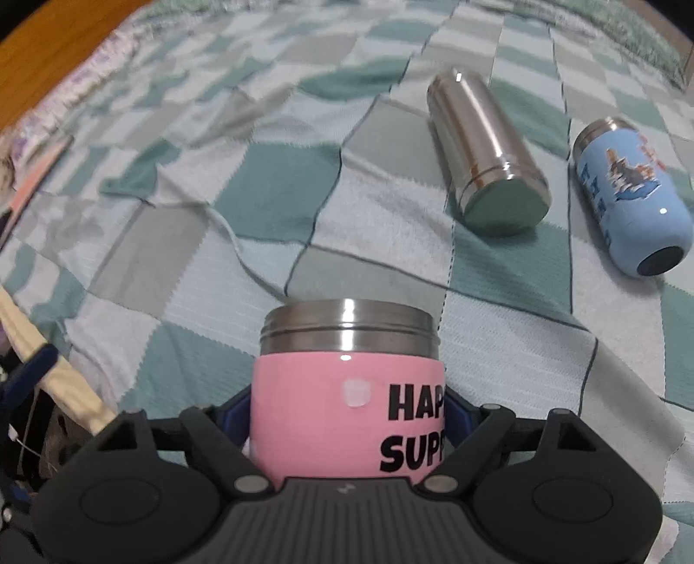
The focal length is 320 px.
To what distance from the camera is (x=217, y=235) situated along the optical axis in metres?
0.229

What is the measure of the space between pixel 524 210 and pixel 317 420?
0.180 meters

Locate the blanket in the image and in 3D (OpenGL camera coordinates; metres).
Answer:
(217,196), at (-0.110, 0.098, -0.244)

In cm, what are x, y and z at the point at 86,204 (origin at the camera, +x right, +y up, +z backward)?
(-29.9, 12.4, -26.3)

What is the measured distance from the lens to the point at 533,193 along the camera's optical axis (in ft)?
0.544

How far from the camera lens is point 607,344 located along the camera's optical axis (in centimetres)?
16.2

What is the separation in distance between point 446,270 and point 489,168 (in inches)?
2.82

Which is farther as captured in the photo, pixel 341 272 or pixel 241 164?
pixel 241 164

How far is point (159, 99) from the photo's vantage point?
370 mm

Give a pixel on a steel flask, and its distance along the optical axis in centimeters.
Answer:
[486, 152], 17.4 centimeters

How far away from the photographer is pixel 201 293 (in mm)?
211

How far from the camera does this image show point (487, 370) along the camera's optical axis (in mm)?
167

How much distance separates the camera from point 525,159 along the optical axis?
16.4 cm

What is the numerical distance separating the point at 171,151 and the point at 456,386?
13.73 inches

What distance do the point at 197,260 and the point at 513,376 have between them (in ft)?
0.753

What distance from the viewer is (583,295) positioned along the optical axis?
17.8cm

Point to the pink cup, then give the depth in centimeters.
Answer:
(347, 390), 9.9 centimeters

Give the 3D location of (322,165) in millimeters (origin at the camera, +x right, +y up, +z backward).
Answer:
(-21, 119, -242)

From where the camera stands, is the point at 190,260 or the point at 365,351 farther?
the point at 190,260

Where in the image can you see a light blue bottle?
[628,199]

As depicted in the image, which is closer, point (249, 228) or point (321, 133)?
point (249, 228)
